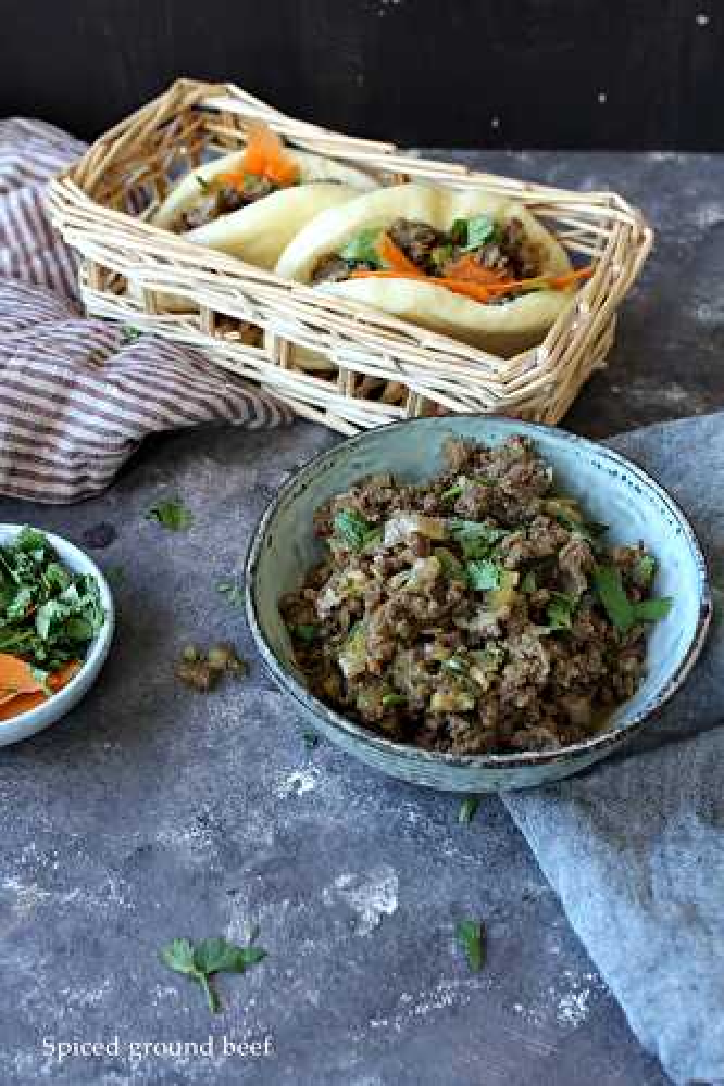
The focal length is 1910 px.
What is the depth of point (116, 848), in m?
0.655
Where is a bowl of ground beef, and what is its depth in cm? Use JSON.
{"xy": [477, 598], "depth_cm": 64.9}
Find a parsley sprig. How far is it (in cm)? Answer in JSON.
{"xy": [209, 961], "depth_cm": 62.4}
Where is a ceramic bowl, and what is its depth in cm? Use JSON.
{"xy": [416, 463], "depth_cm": 71.6}
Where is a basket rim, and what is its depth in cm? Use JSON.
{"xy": [379, 161], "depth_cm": 85.3}
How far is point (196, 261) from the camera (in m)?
0.764
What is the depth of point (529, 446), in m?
0.695
